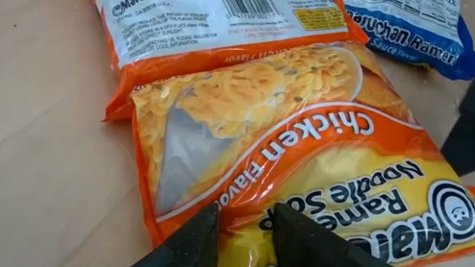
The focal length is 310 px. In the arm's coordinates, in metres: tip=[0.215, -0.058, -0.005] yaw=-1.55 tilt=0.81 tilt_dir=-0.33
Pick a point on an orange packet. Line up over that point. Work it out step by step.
Orange packet: at (290, 150)
Going straight down, the gripper lands at: (244, 216)
Offset right in the picture ≈ 0.010 m
Offset up in the picture ≈ 0.020 m
Picture right, in the arm's axes = (cos(yaw), sin(yaw)) = (cos(-1.55), sin(-1.55)) = (0.021, -1.000)
Picture up, in the arm's axes = (-sin(yaw), cos(yaw)) = (1.000, 0.021)
Move = offset right × picture right + offset up × picture up = 0.010 × (0.021, -1.000) + 0.020 × (1.000, 0.021) = (0.020, -0.010) m
Goal = tip + move = (0.215, -0.058) + (0.020, -0.010) = (0.235, -0.068) m
Length of the move = √(0.020² + (-0.010)²) = 0.022 m
Lined up to begin with (within 0.02 m)? 0.022 ≥ 0.02, so no
